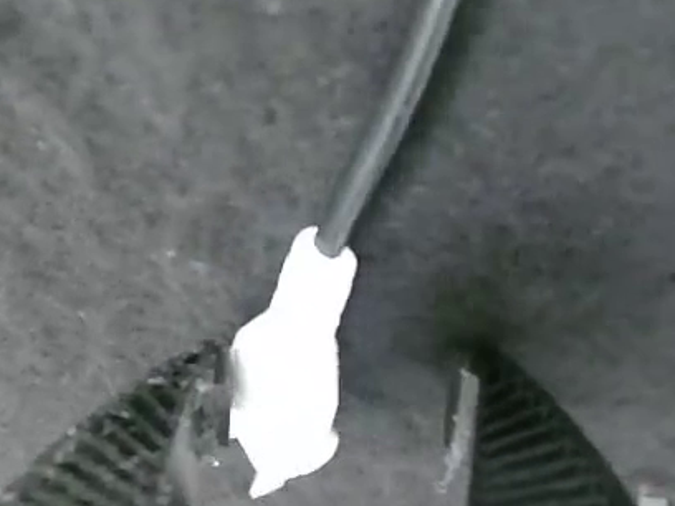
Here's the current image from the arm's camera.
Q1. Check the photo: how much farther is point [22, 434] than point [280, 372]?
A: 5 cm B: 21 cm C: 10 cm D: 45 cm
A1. A

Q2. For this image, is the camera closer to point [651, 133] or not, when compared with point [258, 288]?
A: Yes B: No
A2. A

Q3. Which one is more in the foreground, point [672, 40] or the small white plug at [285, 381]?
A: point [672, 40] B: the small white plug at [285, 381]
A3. A

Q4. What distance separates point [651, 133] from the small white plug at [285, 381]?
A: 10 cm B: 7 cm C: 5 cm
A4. B

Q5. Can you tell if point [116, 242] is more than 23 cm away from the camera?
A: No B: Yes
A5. A

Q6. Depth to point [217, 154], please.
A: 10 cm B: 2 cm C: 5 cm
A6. A

